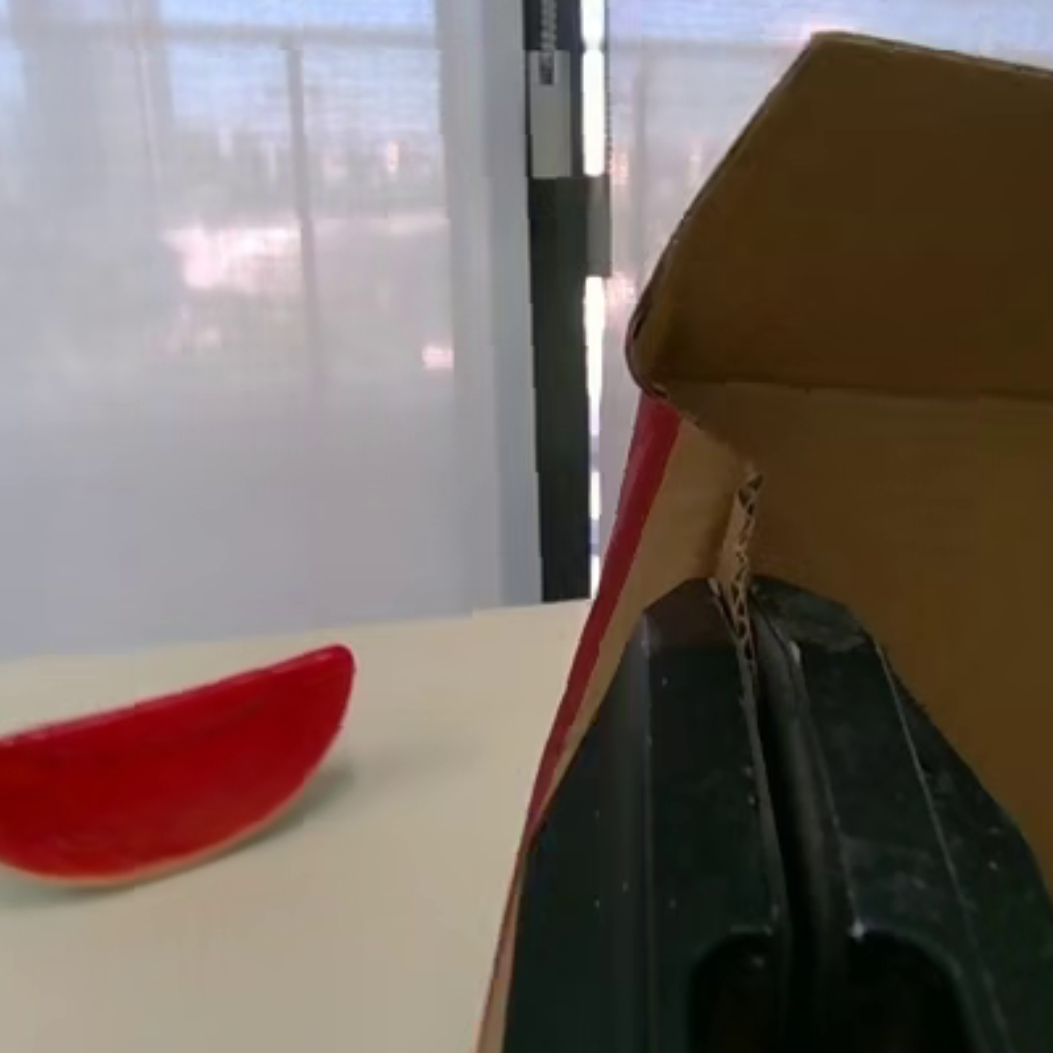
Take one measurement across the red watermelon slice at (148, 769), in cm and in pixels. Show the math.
Actual size ≈ 6.3 cm
Edges: (131, 705), (174, 868)
Apparent size = √((174 − 131)² + (868 − 705)²) = 169 px
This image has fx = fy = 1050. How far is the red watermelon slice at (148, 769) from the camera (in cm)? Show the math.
Depth = focal length × actual size ÷ apparent size = 1050 × 6.3 ÷ 169 = 39.1 cm
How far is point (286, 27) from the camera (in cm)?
64.6
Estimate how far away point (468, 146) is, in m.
0.70
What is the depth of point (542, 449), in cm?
76.8
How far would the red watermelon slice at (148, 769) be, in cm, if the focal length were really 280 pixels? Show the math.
Depth = focal length × actual size ÷ apparent size = 280 × 6.3 ÷ 169 = 10.4 cm
